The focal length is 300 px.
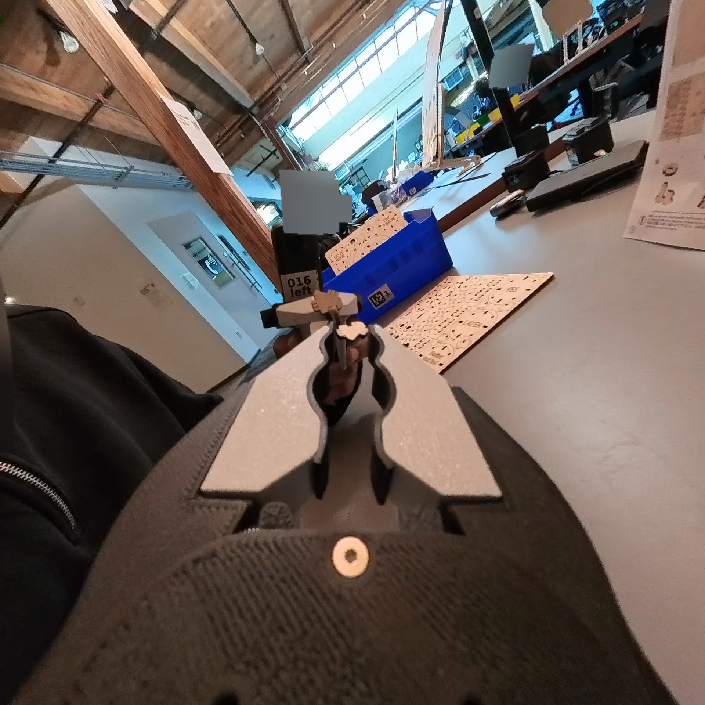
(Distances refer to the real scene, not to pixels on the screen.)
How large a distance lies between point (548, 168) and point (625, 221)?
0.35 metres

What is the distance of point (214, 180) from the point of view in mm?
1736

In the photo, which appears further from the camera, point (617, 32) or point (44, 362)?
point (617, 32)

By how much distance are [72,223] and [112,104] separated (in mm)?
1448

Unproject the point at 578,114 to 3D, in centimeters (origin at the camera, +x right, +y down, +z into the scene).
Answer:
(289.6, -304.7, 379.0)

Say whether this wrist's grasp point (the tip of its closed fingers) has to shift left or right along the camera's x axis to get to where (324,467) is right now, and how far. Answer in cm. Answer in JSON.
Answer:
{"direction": "left", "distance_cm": 2.4}

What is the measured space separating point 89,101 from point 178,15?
1.31 meters

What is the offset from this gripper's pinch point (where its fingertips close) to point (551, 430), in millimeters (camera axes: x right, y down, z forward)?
(123, 63, 30)

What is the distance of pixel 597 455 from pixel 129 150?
19.487 feet

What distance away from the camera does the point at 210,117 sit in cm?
475.0

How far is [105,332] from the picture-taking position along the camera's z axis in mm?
3956

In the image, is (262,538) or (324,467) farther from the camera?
(324,467)

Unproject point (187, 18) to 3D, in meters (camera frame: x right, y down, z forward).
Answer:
(-1.786, -3.601, 3.193)

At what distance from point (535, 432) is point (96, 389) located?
41.3 cm

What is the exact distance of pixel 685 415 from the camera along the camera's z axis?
0.15 m

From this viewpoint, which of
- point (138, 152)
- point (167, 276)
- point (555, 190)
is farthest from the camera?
point (138, 152)

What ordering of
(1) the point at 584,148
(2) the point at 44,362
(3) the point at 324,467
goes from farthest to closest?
(1) the point at 584,148
(2) the point at 44,362
(3) the point at 324,467

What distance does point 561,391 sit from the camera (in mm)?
199

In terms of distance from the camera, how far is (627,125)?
0.54 metres

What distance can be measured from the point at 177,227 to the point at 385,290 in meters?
5.20

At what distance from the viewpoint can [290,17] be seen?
3.97 metres

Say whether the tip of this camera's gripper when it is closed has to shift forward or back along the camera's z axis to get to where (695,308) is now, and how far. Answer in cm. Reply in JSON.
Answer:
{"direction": "forward", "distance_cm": 3.5}

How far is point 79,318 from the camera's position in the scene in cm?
387.5

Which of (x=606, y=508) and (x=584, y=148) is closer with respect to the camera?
(x=606, y=508)

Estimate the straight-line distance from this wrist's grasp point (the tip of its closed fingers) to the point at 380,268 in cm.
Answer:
36.7

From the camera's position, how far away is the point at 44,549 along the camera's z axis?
198mm

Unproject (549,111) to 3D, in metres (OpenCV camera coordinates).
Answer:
(2.212, -2.698, 3.315)
